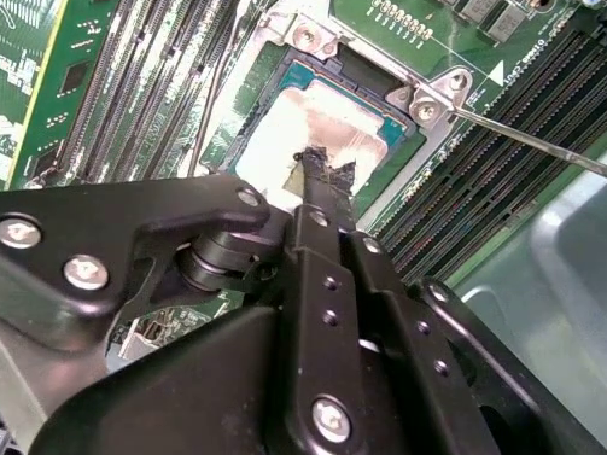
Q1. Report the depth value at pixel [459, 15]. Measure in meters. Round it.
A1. 0.15 m

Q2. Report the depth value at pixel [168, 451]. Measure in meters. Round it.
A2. 0.05 m

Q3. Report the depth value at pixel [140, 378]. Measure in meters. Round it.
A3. 0.06 m

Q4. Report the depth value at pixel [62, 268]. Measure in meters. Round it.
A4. 0.07 m

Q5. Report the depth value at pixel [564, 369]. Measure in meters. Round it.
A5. 0.16 m

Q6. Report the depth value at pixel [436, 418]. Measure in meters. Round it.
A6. 0.07 m

